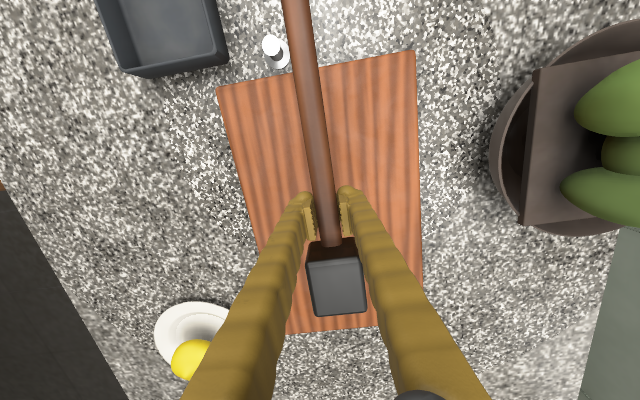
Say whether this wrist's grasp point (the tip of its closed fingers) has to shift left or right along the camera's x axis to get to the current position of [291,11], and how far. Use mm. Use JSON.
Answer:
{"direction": "left", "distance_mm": 29}

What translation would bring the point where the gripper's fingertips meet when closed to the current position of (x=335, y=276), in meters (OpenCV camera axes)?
(0.006, 0.059, -0.032)

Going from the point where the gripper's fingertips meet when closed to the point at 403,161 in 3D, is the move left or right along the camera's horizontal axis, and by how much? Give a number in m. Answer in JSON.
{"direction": "right", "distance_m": 0.135}

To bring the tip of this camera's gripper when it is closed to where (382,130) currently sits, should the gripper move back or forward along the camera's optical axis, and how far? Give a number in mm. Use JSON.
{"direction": "forward", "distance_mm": 139}

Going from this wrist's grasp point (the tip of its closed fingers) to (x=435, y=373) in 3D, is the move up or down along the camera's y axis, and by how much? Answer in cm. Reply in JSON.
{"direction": "down", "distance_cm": 3.5}

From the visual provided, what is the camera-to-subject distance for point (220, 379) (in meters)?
0.066

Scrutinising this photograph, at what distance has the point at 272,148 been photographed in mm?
387

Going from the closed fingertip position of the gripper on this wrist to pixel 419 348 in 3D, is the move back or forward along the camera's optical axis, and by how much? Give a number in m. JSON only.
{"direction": "back", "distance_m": 0.168}

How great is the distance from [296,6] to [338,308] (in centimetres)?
25.3

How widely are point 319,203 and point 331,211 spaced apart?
0.014 metres

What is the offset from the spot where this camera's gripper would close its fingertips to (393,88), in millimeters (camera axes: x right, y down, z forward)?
(107, -183, 120)

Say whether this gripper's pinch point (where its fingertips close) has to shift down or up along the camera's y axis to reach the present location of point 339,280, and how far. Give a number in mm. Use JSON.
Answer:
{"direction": "down", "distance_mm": 62}

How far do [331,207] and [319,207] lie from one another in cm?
1.1

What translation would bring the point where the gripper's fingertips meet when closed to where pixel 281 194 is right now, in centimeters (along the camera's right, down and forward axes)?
(-7.7, -1.9, 17.8)

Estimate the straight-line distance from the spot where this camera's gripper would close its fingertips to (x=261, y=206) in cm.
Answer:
21.9

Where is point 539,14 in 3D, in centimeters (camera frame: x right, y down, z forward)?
(32.3, -27.3, 33.4)

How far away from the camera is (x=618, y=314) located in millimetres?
1053

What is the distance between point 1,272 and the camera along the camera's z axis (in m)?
1.639

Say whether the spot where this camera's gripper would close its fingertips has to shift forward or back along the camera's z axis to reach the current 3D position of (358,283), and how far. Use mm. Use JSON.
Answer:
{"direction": "back", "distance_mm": 31}

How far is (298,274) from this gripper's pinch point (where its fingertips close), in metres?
0.273
